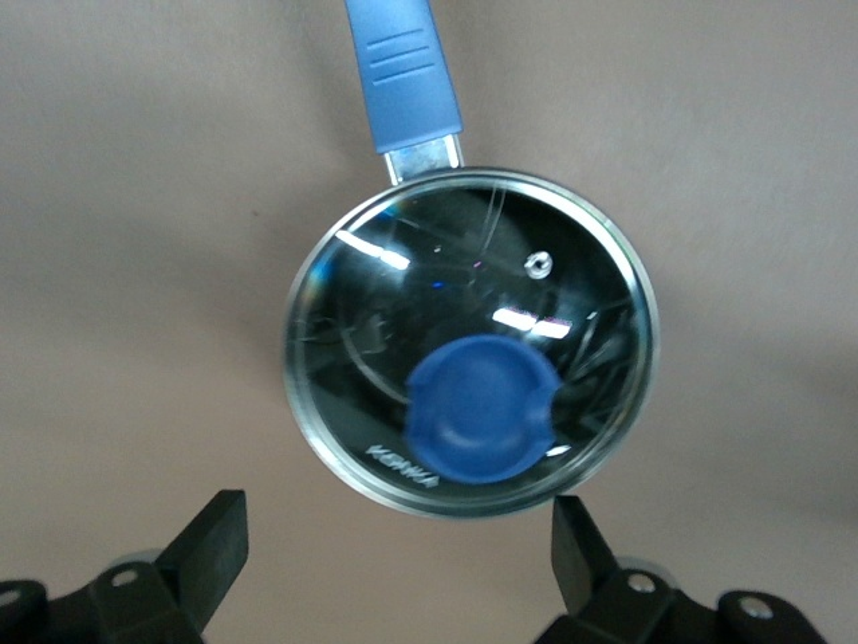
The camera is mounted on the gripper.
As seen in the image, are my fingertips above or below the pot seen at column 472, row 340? below
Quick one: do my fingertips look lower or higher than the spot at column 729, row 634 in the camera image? higher
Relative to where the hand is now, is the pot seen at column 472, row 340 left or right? right
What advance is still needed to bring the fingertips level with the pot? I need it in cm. 3.9 centimetres
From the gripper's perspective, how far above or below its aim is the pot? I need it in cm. up 5.4 centimetres
